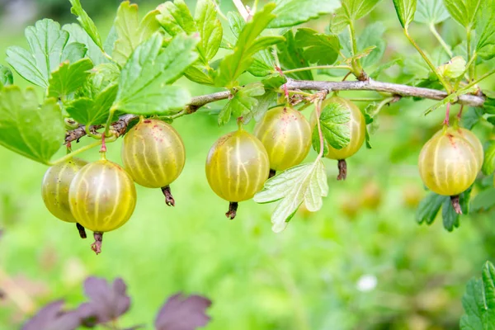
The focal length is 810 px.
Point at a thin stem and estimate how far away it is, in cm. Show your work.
Location: (317, 68)
Edges: (282, 71), (351, 68)
Apparent size = √((351 - 282)² + (71 - 68)²) = 69 px
Actual size ≈ 2.1 cm
Distance from the camera = focal length · actual size / apparent size = 810 · 2.1 / 69 = 24.7 cm
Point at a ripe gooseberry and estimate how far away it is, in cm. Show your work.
Location: (101, 198)
Edges: (97, 253), (105, 159)
Apparent size = √((105 - 97)² + (253 - 159)²) = 94 px
Actual size ≈ 2.7 cm
Distance from the camera = focal length · actual size / apparent size = 810 · 2.7 / 94 = 23.3 cm
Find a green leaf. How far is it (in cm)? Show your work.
Location: (156, 76)
Edges: (127, 112), (187, 36)
Apparent size = √((187 - 127)² + (112 - 36)²) = 97 px
Actual size ≈ 2.5 cm
Distance from the camera = focal length · actual size / apparent size = 810 · 2.5 / 97 = 20.9 cm
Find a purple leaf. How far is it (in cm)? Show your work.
Location: (103, 301)
Edges: (82, 318), (124, 285)
Apparent size = √((124 - 82)² + (318 - 285)²) = 53 px
Actual size ≈ 2.1 cm
Distance from the camera = focal length · actual size / apparent size = 810 · 2.1 / 53 = 32.1 cm
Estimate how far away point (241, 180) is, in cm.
23.9
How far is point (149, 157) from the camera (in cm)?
23.2
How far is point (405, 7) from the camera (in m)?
0.241
